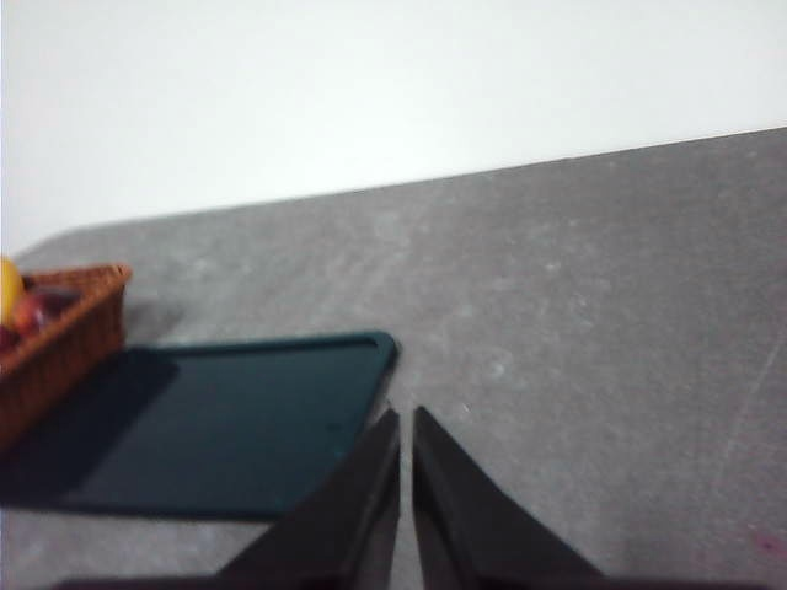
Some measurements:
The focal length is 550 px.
**Question:** Do I correct left or right to get aligned with the black tray at [223, 424]?
**Answer:** left

**Question:** How much reach is still needed along the approach axis to get level with the black tray at [223, 424]? Answer in m.
**Answer:** 0.208 meters

